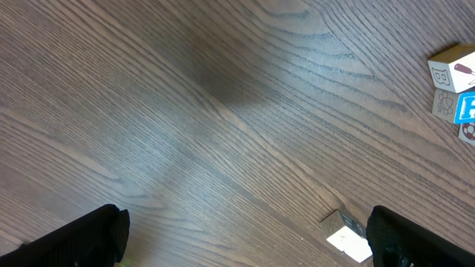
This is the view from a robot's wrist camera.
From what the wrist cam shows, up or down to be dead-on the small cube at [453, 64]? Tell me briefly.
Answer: Shift up, then it points at the small cube at [453, 64].
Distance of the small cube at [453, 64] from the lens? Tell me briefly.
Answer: It's 20.6cm away.
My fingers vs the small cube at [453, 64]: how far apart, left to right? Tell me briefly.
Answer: My estimate is 18.5cm right.
